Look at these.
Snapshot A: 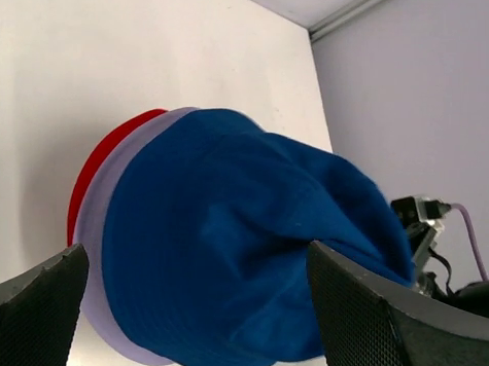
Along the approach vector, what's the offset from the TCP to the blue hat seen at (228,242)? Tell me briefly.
0.069 m forward.
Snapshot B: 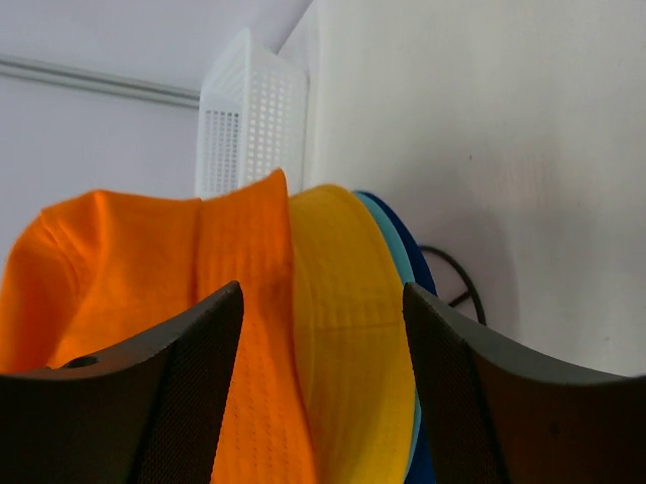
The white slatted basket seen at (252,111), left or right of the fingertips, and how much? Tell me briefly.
Around 0.086 m left.
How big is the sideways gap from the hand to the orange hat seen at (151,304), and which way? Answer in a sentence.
That's 0.072 m left.
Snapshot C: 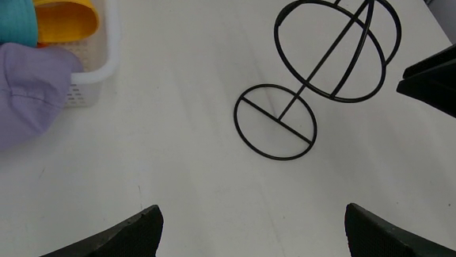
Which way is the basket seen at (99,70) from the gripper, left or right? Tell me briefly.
Looks like left.
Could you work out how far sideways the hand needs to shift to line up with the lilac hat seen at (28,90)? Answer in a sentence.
I'd say 0.224 m left.
